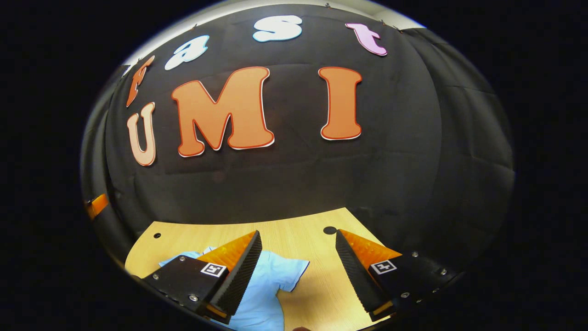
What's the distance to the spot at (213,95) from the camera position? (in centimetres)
36.8cm
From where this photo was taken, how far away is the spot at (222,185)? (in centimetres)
49.4cm
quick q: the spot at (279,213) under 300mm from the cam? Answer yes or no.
no
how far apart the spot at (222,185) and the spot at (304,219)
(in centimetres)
36.7cm
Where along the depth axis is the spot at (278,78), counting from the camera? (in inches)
15.1in
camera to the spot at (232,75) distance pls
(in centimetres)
35.3cm
